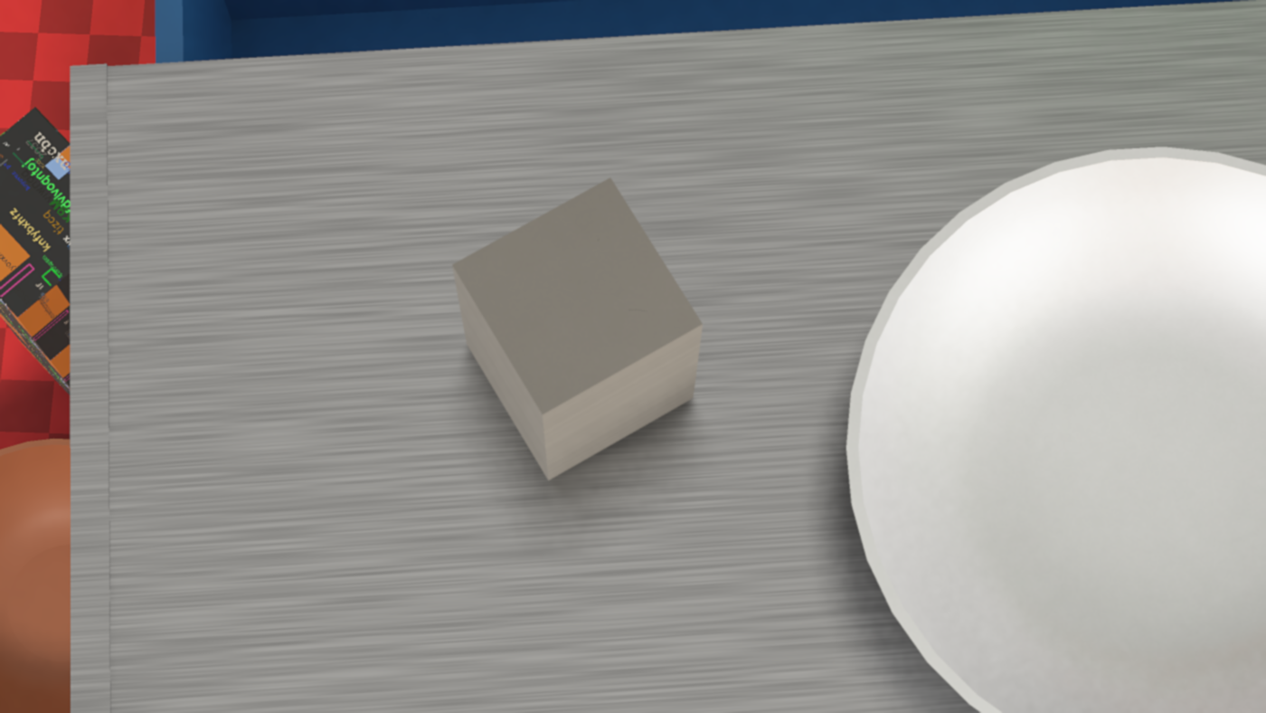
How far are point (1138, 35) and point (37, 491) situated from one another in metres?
0.705

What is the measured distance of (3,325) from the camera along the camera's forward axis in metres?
1.247

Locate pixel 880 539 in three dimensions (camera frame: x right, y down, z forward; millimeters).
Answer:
(61, 45, 599)

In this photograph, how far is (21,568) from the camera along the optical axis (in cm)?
120.7

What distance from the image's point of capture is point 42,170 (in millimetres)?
1054

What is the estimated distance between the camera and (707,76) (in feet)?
2.182

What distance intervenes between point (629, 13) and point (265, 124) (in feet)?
0.649

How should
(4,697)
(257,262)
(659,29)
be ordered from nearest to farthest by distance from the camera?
1. (257,262)
2. (659,29)
3. (4,697)

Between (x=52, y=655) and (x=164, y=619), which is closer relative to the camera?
(x=164, y=619)

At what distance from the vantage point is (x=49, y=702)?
1.177 m

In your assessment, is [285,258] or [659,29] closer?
[285,258]

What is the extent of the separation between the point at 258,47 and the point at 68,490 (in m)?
0.451

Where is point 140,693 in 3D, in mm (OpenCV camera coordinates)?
(-125, 85, 614)

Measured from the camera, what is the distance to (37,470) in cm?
119.6

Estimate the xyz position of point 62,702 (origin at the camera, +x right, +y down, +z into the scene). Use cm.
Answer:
(-27.7, 16.8, 117.7)

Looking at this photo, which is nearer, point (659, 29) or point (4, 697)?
point (659, 29)

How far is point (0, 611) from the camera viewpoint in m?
1.200

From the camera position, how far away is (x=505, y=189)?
0.655 meters

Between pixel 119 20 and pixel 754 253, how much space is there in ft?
2.402

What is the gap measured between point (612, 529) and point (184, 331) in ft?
0.412

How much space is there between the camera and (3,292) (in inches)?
40.87

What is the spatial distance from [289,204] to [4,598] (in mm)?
613

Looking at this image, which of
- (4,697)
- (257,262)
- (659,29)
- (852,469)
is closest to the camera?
(852,469)
